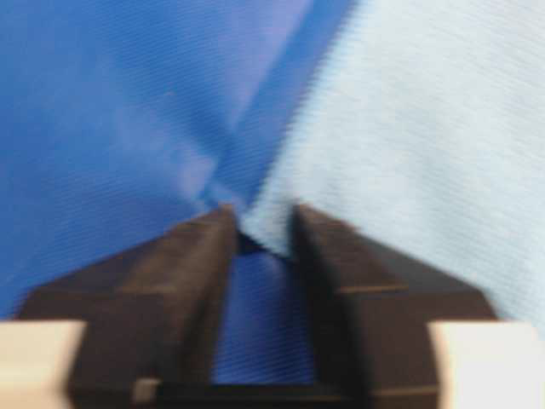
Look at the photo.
The point at (387,32) to the point at (228,76), how far? [mm] Roughly is fine. Reply in plain English.
Answer: They're about 49mm apart.
So how far away from us is the point at (118,149) in this picture? [mm] Roughly is fine. Reply in plain English.
Answer: Around 157mm.
What's the length of the vector from the point at (387,72) to the point at (118,149)? [mm] Roughly is fine. Reply in plain English.
Answer: Roughly 82mm in a straight line.
distance camera the point at (228,76)
[mm] Roughly is fine. Reply in plain English.
Answer: The camera is 161mm from the point at (228,76).
Would the point at (455,81) be more than 65mm from the camera in this shot? (yes/no)
Answer: yes
How far is the point at (455,81) to the point at (299,195)? [mm] Roughly is fine. Reply in plain English.
Answer: About 57mm apart.
What is the depth value of the point at (299,195)? [mm] Roughly is fine. Reply in plain English.
Answer: Depth: 157mm.
